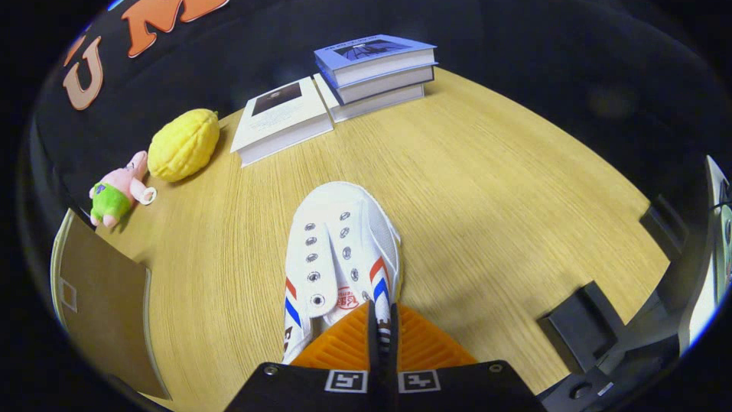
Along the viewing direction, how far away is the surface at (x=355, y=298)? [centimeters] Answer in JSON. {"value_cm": 15.0}
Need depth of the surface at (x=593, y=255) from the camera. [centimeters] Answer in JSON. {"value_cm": 15.0}
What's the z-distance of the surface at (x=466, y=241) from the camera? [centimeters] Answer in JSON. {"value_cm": 20.0}
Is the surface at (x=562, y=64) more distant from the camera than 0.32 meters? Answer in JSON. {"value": true}
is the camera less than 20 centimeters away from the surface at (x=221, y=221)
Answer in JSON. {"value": false}
